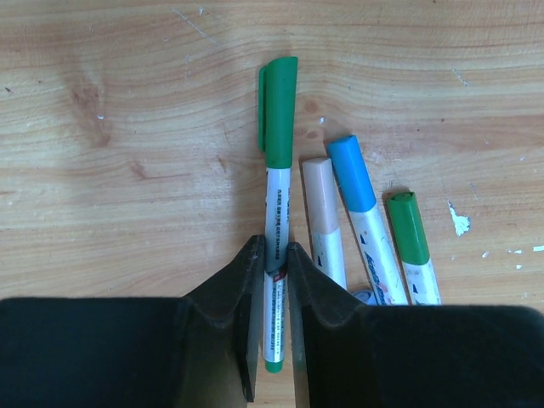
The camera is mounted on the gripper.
Along the viewing direction, how far away is the green-capped pen at <277, 200>?
A. 27 centimeters
B. 13 centimeters
C. 7 centimeters
B
Find the depth of the surface at <25, 253>.
A. 15 centimeters
B. 28 centimeters
A
Nearer to camera: the surface at <283, 126>, or the surface at <342, 277>?
A. the surface at <342, 277>
B. the surface at <283, 126>
B
How far apart, point to point, are the surface at <508, 208> and the green-capped pen at <277, 200>?
A. 10 centimeters
B. 19 centimeters
C. 36 centimeters
A
What's the distance between the surface at <25, 253> and the surface at <342, 277>?
A. 7 centimeters
B. 32 centimeters
C. 69 centimeters
D. 15 centimeters
D
